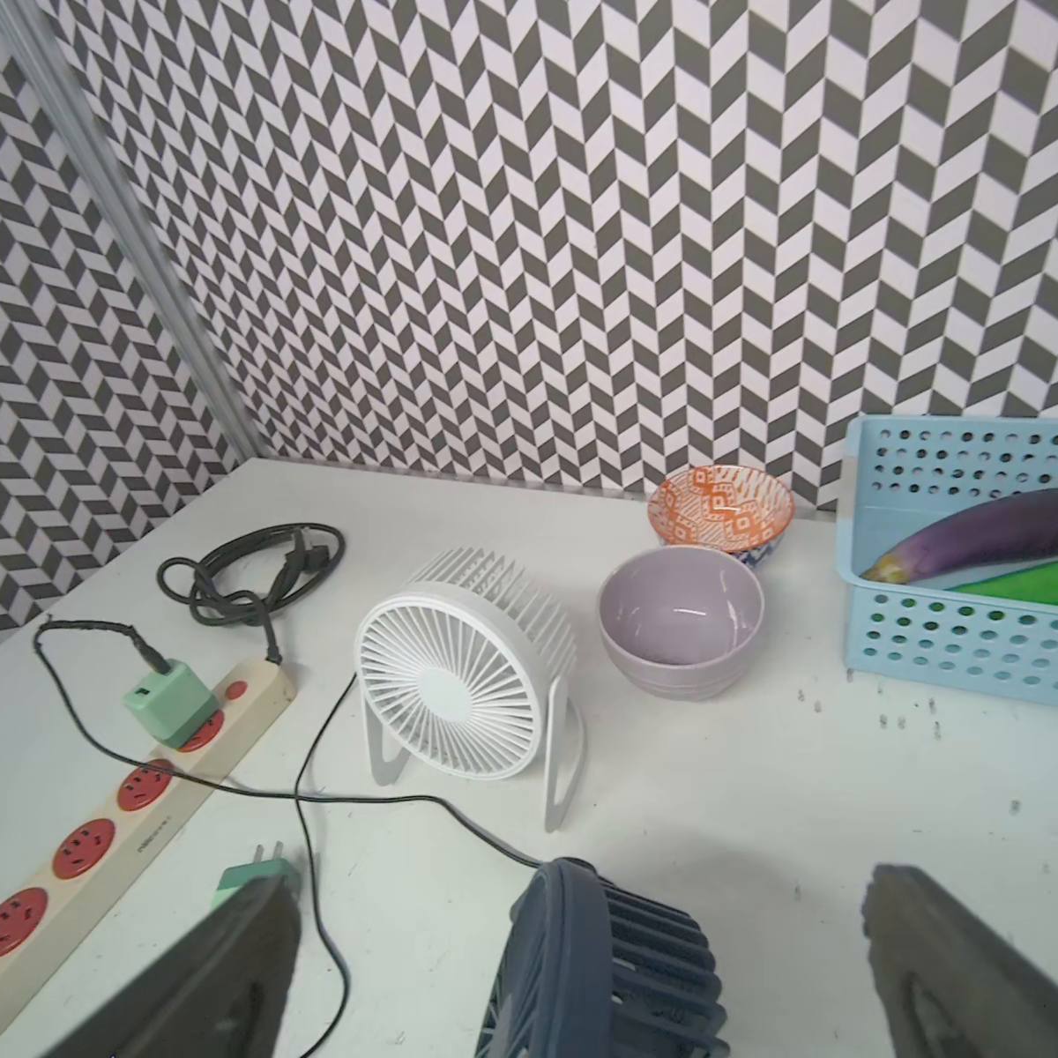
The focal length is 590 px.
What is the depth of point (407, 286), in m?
0.595
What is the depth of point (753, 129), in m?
0.409
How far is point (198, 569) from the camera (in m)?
0.591
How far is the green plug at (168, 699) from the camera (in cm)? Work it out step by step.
True span ≈ 5.1 cm
Edges: (146, 676), (198, 730)
Span in the image = √((198 - 146)² + (730 - 676)²) = 75 px
Depth = focal length × true span / span in the image = 590 × 5.1 / 75 = 40.1 cm
